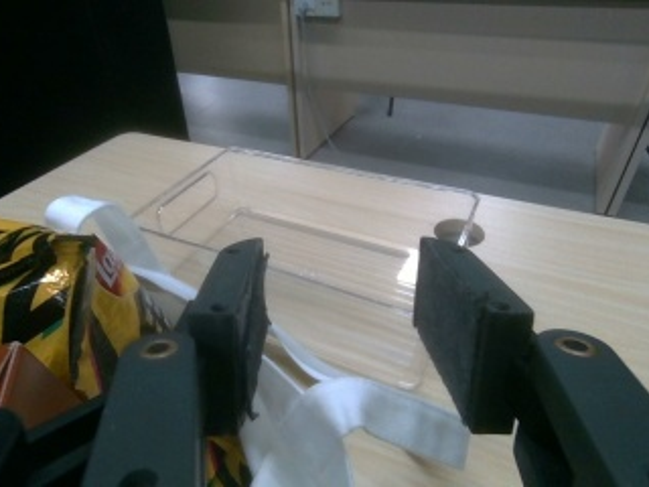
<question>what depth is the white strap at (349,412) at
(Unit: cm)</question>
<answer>19.7</answer>
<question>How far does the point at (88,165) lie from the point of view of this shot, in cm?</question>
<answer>60.9</answer>
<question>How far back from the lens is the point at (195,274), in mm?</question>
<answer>416</answer>
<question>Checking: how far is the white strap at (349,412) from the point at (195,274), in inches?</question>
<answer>10.3</answer>
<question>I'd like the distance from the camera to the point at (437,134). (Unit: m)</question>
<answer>2.036</answer>
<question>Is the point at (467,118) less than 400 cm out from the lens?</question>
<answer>Yes.</answer>
